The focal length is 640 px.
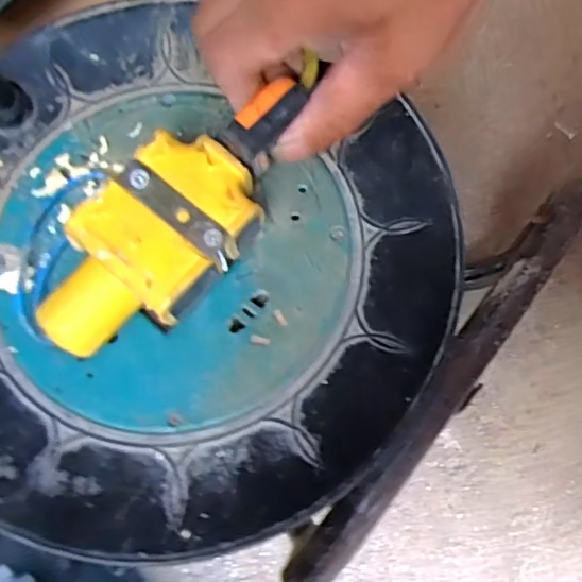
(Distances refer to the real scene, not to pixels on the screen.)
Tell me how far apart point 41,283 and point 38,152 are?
7.1 centimetres

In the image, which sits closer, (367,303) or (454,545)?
(367,303)

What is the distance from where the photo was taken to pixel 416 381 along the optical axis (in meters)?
0.28

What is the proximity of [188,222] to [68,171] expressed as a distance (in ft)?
0.27

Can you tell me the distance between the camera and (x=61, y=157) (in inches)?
12.51

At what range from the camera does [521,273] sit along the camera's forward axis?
28.2 cm

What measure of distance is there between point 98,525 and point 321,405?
103mm

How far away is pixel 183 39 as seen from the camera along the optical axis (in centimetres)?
33.5

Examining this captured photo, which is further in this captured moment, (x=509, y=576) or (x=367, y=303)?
(x=509, y=576)

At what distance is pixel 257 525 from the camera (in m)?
0.26

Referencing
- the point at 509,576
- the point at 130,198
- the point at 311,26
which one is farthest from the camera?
the point at 509,576

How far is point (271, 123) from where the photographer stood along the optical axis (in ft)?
0.93

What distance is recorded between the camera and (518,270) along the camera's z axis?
0.28 m

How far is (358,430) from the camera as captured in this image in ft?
0.90

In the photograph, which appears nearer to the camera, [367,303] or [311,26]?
[311,26]

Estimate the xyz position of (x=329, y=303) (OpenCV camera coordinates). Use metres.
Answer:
(0.018, 0.006, 0.296)

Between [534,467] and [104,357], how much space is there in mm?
308

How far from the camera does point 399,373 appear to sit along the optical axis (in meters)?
0.28

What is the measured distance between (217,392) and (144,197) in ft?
0.30

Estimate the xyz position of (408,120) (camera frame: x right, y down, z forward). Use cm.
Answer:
(5.8, -8.5, 31.0)

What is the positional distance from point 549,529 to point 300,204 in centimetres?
29.0

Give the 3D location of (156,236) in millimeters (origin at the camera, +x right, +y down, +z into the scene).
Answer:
(-57, -23, 273)

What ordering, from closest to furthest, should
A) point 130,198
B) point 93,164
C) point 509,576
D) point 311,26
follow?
point 311,26, point 130,198, point 93,164, point 509,576
